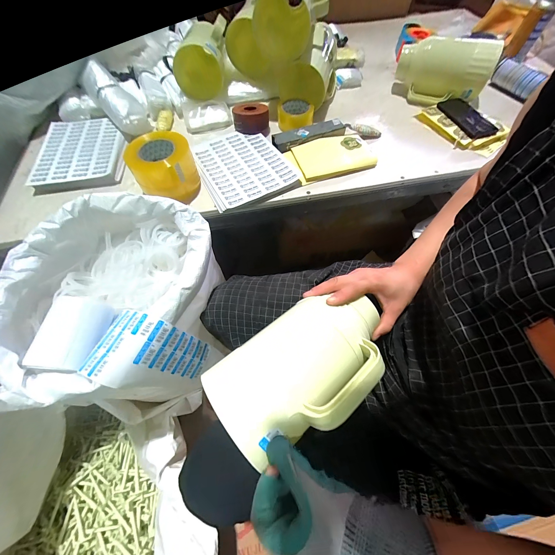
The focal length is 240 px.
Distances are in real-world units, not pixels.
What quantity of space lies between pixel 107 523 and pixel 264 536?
2.303 feet

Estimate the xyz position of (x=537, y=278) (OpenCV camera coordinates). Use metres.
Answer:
(0.190, 0.001, 0.176)

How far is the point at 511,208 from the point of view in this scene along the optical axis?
0.696 feet

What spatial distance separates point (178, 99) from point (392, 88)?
26.90 inches

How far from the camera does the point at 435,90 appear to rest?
714mm

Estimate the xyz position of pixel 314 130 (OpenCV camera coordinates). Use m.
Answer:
(0.098, -0.395, 0.646)

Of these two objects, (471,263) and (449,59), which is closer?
(471,263)

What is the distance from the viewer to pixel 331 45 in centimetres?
68.6

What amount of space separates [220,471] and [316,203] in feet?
1.873

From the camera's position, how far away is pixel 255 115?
2.160 ft

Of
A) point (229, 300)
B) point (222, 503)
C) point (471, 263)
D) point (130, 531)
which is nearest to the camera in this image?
point (471, 263)

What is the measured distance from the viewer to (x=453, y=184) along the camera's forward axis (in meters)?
0.646

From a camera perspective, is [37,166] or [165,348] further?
[37,166]

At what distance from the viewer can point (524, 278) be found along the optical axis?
18.4 cm

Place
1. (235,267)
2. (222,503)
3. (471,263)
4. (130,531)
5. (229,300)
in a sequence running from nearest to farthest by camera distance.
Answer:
(471,263), (222,503), (229,300), (130,531), (235,267)

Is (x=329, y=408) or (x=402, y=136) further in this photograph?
(x=402, y=136)

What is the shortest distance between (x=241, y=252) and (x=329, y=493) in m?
1.037

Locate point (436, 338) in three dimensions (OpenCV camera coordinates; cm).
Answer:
(20.6, 7.9, 31.2)

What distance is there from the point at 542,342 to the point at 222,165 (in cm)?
65.3

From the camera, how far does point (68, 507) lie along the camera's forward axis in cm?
64.0

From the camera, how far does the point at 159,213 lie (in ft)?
1.608

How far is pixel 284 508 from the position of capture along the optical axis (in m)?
0.241

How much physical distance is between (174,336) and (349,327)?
0.941ft
